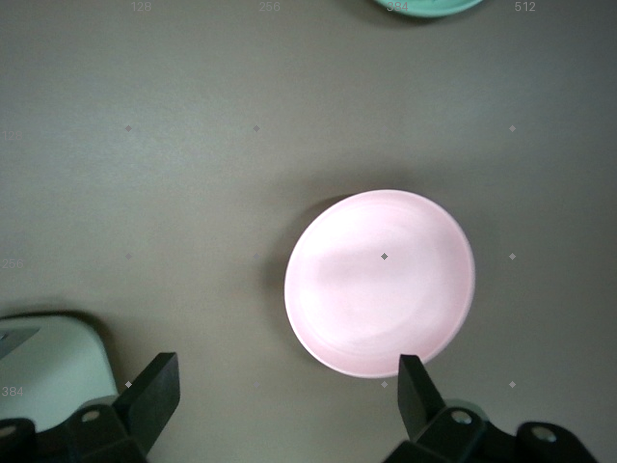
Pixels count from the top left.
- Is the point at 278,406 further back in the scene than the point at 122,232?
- yes
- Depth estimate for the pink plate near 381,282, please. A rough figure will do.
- 40 centimeters
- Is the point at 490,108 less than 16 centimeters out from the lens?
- no
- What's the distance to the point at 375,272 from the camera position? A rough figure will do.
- 40 centimeters
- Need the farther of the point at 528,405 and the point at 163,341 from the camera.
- the point at 528,405
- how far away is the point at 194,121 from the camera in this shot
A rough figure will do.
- 35 centimeters
